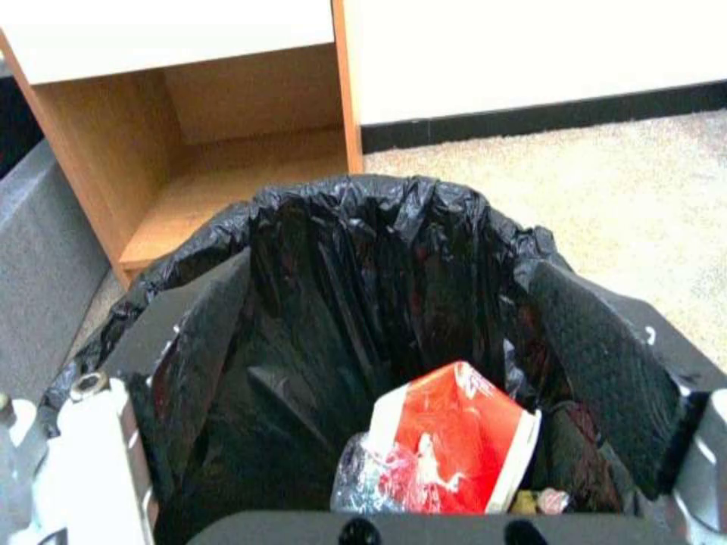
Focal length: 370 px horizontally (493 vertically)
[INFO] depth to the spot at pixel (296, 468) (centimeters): 29
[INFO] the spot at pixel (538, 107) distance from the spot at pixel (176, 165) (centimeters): 76
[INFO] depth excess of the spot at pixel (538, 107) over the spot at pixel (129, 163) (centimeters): 19
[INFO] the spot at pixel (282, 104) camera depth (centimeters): 77
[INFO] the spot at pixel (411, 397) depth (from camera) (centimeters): 26
